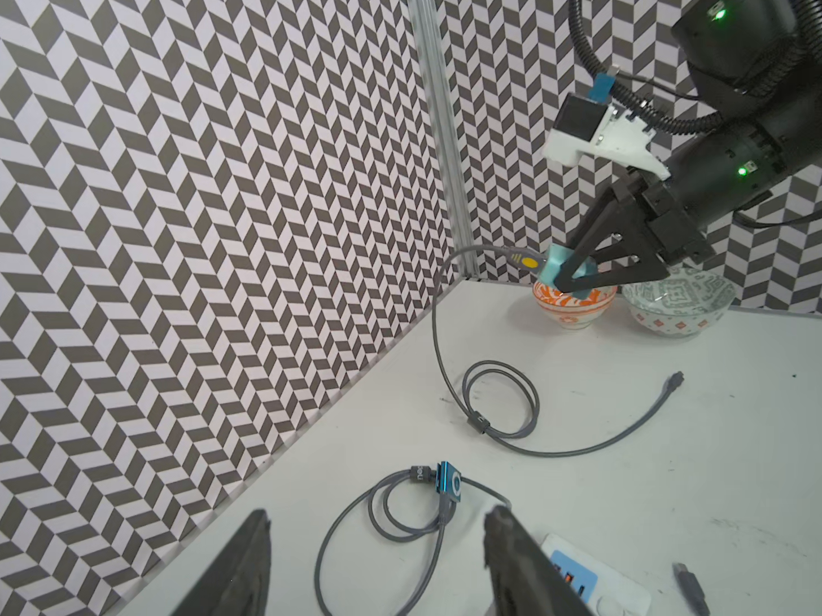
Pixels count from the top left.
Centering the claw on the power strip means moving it 19 cm right and 23 cm down.
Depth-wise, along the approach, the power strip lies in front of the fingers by 11 cm.
